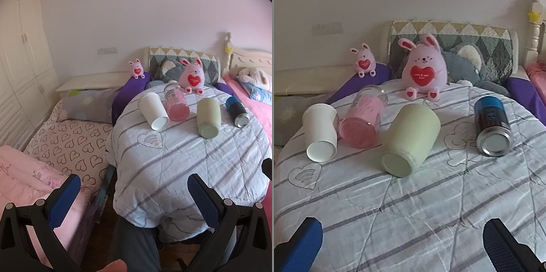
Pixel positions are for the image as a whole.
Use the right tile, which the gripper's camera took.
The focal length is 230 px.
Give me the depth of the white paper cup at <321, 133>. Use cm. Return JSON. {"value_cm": 36.4}
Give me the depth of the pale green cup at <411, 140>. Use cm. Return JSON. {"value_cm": 33.1}
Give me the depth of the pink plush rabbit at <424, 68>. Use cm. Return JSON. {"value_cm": 50.9}
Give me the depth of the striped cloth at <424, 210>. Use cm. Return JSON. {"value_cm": 29.9}
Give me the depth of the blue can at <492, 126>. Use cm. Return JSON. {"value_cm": 34.0}
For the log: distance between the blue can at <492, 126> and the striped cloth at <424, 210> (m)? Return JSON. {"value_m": 0.173}
